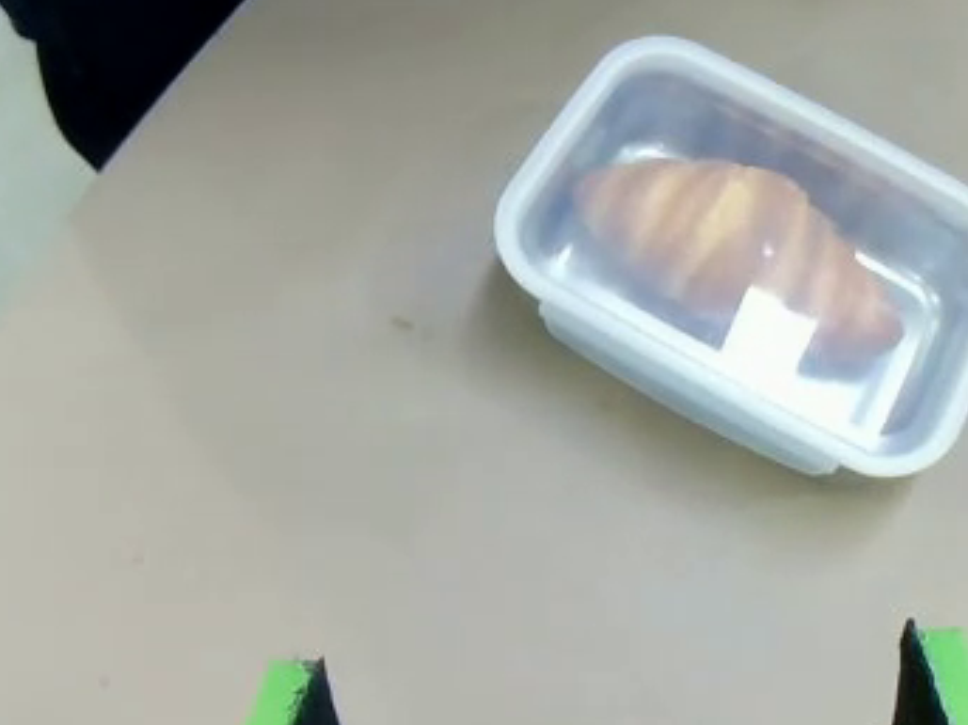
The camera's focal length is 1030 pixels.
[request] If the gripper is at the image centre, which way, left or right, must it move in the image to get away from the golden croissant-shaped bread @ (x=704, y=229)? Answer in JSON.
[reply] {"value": "left"}
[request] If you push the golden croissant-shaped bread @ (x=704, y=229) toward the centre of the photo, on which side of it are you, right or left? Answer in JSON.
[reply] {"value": "right"}
